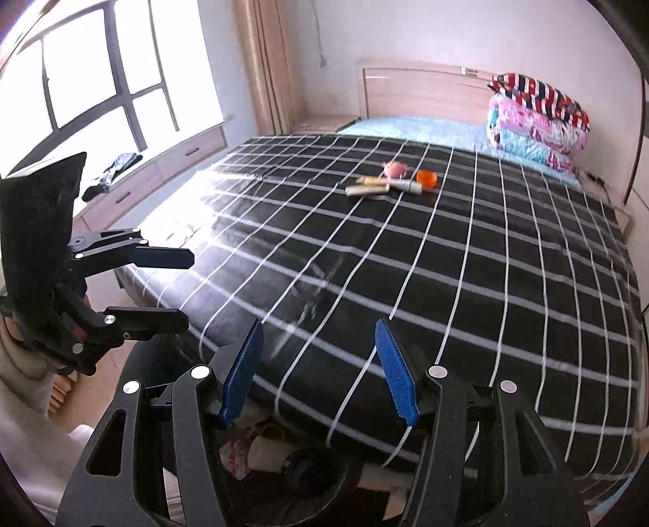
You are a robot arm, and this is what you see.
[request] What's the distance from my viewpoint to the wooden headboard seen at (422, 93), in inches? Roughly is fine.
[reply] 57 in, roughly.
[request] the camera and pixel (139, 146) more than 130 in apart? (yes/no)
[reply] no
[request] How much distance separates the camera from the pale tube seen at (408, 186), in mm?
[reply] Depth: 307 mm.
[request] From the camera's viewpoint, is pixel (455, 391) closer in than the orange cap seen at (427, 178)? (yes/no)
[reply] yes
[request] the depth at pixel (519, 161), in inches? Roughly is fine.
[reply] The camera is 37 in from pixel (519, 161).
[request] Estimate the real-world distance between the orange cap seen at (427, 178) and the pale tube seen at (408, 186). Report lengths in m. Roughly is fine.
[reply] Looks like 0.04 m.
